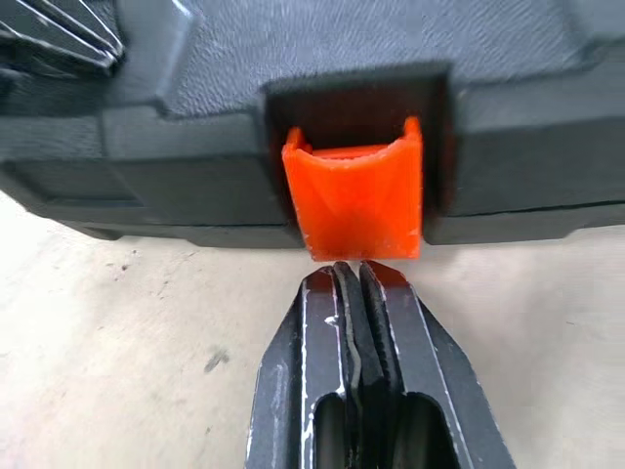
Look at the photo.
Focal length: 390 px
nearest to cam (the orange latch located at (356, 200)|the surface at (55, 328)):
orange latch located at (356, 200)
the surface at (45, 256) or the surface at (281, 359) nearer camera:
surface at (281, 359)
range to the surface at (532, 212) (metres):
0.078
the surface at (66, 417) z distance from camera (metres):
0.109
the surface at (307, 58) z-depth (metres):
0.070
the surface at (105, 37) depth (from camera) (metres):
0.081
